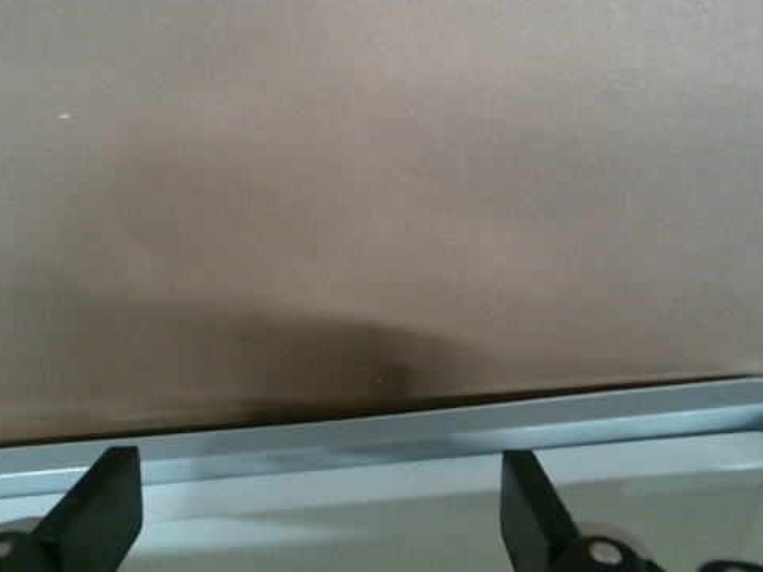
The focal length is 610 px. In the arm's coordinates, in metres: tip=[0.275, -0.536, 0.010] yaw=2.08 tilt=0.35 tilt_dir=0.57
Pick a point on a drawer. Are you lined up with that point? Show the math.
Drawer: at (371, 438)
Going straight down, the gripper lands at: (322, 454)
Offset right in the image ≈ 0.014 m
Offset up in the image ≈ 0.005 m
Image right, in the arm's axes = (cos(yaw), sin(yaw)) = (cos(2.08), sin(2.08)) = (-0.487, 0.873)
Image up, in the arm's axes = (-sin(yaw), cos(yaw)) = (-0.873, -0.487)
Move = offset right × image right + offset up × image up = 0.014 × (-0.487, 0.873) + 0.005 × (-0.873, -0.487) = (-0.011, 0.010) m
Target = tip + move = (0.275, -0.536) + (-0.011, 0.010) = (0.264, -0.526) m
Length of the move = √((-0.011)² + 0.010²) = 0.015 m
Lined up (within 0.02 m)? 0.015 < 0.02, so yes
